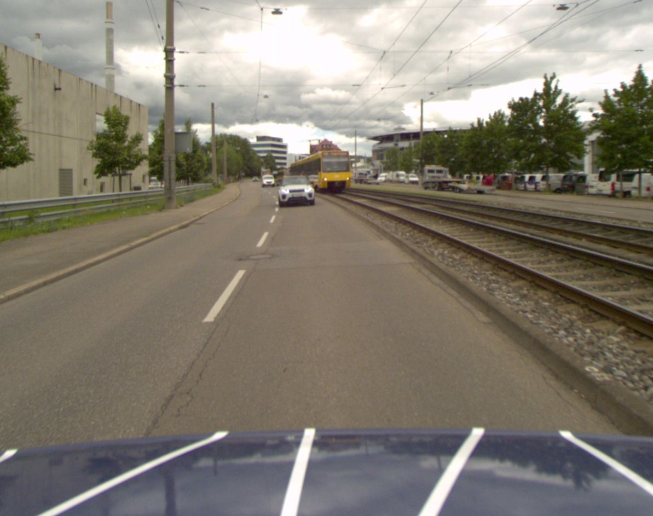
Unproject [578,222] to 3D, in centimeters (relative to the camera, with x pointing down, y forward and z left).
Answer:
(-110, 1453, -720)

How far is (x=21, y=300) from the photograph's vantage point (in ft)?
23.7

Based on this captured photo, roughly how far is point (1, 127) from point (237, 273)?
35.8ft

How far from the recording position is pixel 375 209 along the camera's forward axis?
21.1 metres

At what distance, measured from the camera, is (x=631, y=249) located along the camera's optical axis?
9.99m

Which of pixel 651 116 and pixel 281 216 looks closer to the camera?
pixel 281 216

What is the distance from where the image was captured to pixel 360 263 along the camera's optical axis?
29.5ft

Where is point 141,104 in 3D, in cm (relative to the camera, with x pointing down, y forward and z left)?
(-1243, 3837, 1503)

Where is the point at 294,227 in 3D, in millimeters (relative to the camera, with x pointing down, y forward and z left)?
(-1082, 16503, 1101)

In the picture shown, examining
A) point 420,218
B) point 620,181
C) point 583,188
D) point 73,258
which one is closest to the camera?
point 73,258

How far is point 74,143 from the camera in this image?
27.4m

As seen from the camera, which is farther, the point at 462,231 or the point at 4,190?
the point at 4,190

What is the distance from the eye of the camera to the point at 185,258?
1095 centimetres

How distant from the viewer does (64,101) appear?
1024 inches

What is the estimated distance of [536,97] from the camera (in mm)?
39305

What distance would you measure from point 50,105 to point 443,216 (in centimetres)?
2087

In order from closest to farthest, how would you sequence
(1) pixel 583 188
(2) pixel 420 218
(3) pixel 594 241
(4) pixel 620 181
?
(3) pixel 594 241, (2) pixel 420 218, (4) pixel 620 181, (1) pixel 583 188

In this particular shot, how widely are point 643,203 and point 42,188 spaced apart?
97.8 ft

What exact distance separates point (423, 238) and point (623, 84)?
79.6 ft

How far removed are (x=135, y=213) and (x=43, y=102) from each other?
924 centimetres

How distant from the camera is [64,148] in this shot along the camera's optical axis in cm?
2636

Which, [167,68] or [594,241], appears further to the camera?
[167,68]

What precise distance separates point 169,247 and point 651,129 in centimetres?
2729
